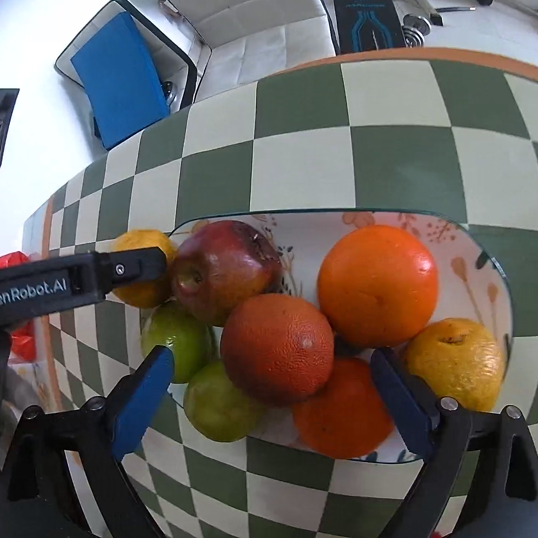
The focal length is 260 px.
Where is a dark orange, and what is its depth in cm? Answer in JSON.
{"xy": [277, 349], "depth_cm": 9.7}
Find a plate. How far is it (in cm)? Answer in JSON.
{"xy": [479, 247], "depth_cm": 10.6}
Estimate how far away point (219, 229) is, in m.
0.140
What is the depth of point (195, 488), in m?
0.224
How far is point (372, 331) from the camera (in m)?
0.110
